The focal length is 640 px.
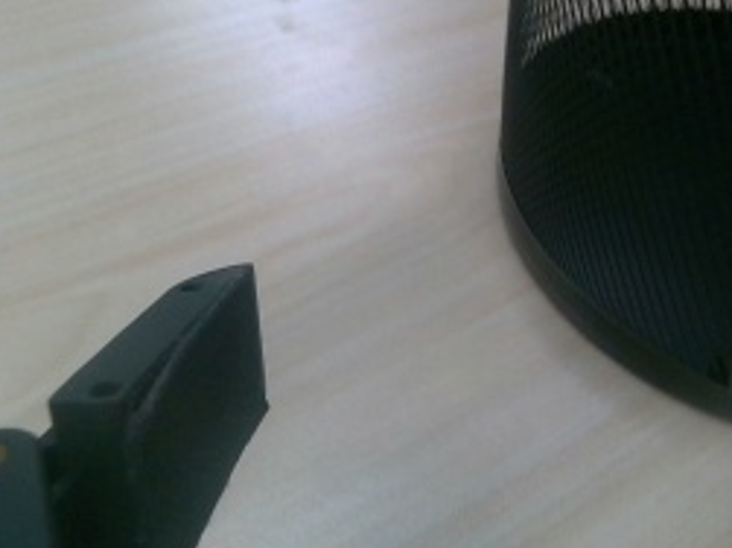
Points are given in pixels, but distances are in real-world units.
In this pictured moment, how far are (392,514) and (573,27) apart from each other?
0.415ft

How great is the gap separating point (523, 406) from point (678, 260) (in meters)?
0.058

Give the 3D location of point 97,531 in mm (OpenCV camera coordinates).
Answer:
(-27, 27, 69)

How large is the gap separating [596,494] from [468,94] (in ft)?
0.531

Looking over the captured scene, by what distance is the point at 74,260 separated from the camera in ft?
0.686

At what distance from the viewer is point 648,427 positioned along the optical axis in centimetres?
16.9

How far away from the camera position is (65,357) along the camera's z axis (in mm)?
189

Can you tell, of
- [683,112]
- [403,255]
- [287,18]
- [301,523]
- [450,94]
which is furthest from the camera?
[287,18]

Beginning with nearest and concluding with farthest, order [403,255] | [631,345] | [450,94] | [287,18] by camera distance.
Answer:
[631,345]
[403,255]
[450,94]
[287,18]

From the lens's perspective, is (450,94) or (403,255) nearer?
(403,255)

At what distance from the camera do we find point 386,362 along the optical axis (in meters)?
0.184

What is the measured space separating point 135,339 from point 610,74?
11.6 centimetres

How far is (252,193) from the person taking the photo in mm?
224

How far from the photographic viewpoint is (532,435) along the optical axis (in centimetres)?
16.9

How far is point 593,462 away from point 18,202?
200 millimetres

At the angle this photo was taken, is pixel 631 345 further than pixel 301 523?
Yes

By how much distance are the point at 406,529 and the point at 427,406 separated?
0.033 metres

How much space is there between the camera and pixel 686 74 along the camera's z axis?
12.5cm

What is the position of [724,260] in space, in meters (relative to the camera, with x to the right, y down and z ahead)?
(0.081, -0.003, 0.135)

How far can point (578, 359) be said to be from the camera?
7.16 inches

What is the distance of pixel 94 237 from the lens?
0.704 ft

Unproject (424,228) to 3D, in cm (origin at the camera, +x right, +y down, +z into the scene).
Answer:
(2.0, -1.5, 21.3)

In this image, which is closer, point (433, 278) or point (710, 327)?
point (710, 327)
